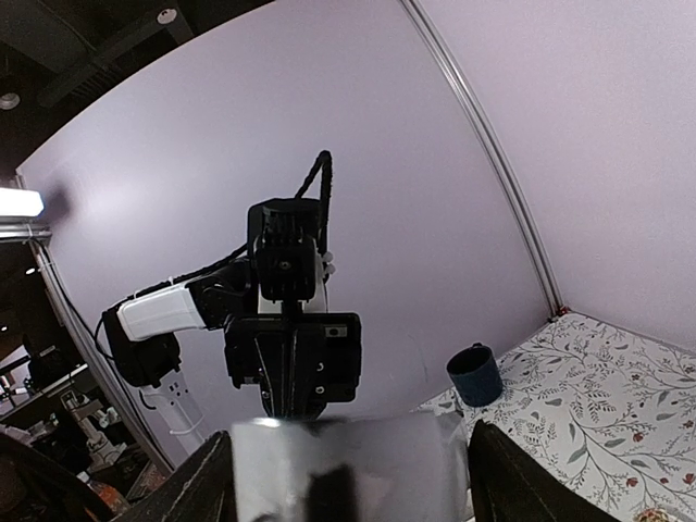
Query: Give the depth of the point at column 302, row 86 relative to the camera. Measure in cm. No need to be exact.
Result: 71cm
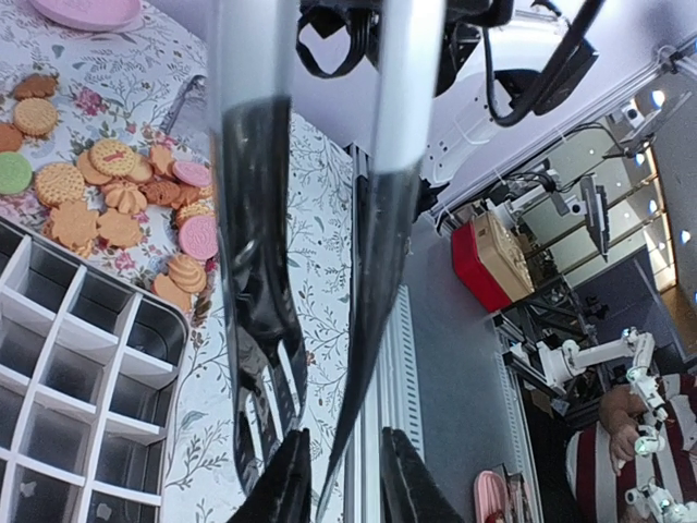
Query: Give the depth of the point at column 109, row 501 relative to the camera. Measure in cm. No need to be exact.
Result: 18cm
